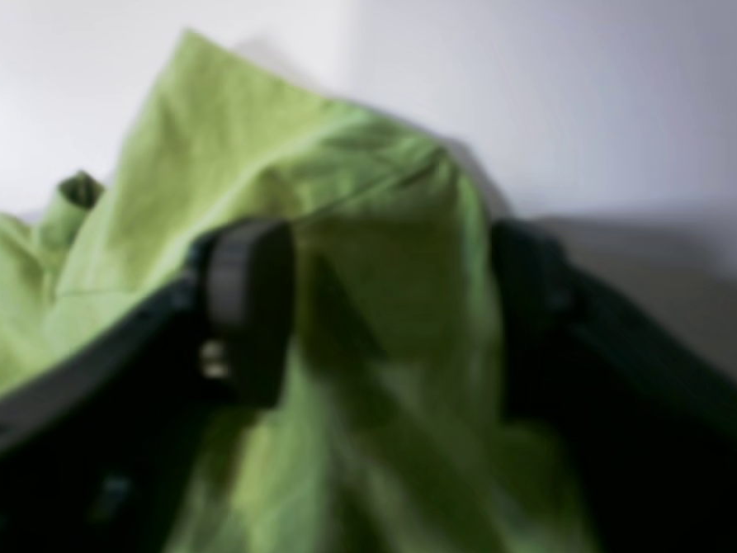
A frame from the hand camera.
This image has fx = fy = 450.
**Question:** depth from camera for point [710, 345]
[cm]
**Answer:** 10.2

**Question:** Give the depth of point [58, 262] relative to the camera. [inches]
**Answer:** 5.8

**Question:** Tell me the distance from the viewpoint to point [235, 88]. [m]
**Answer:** 0.132

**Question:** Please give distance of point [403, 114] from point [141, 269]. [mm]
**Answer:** 89

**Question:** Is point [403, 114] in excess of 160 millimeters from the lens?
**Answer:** No.

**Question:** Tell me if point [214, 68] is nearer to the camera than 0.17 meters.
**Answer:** Yes.

